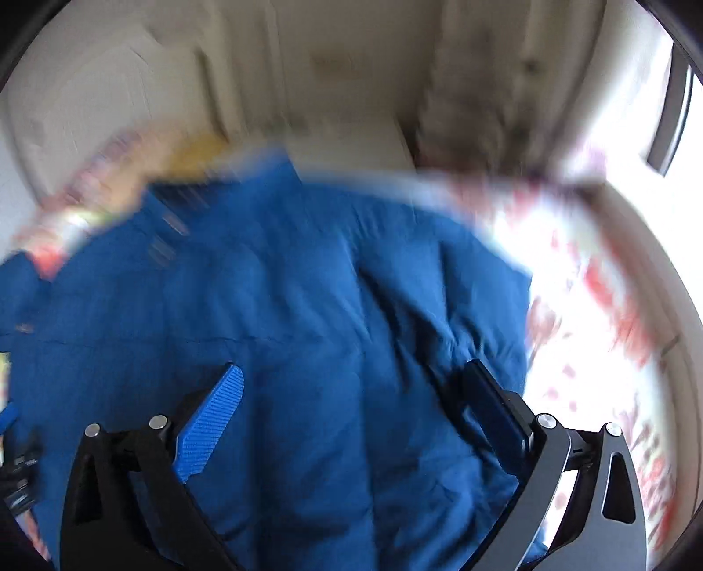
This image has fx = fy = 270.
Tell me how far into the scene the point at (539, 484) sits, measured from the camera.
3.9 cm
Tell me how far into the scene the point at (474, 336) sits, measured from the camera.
11.8 cm
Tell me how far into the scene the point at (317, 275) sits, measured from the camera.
14.0 cm
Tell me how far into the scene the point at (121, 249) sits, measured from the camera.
19.8 cm
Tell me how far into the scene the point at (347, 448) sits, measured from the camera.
9.5 cm
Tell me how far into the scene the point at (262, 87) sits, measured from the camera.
67.3 cm
